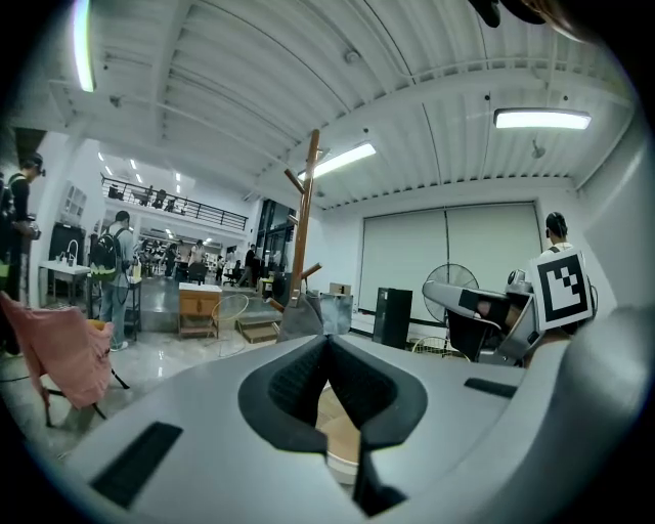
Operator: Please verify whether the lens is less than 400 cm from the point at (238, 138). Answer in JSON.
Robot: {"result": true}
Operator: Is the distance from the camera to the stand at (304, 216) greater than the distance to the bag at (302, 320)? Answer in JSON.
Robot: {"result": true}
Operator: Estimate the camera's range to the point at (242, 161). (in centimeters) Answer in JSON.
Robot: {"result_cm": 248.8}
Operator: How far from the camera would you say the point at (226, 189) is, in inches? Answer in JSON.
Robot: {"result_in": 298.2}
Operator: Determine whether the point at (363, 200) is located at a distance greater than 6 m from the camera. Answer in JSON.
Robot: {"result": false}
